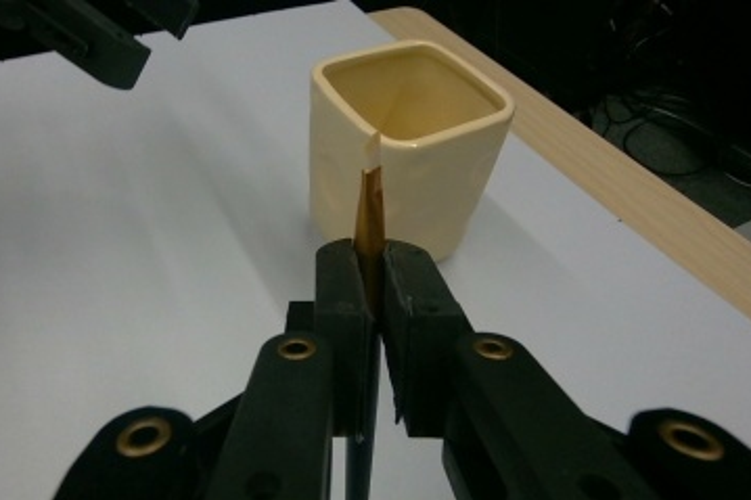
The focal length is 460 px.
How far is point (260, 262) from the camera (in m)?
0.29
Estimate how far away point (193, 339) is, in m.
0.25
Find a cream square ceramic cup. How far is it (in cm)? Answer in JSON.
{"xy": [400, 88], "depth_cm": 27.0}
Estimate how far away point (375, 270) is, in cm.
8.4
